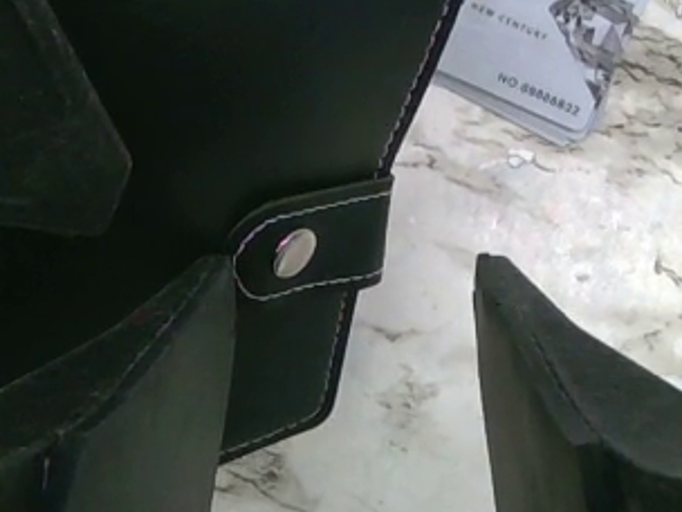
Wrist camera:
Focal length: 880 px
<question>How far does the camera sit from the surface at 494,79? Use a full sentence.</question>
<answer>Seen from the camera, the surface at 494,79 lies at a depth of 24.4 cm.</answer>
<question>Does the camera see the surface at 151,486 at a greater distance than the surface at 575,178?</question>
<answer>no</answer>
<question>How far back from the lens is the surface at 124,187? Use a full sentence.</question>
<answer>The estimated depth of the surface at 124,187 from the camera is 12.3 cm.</answer>
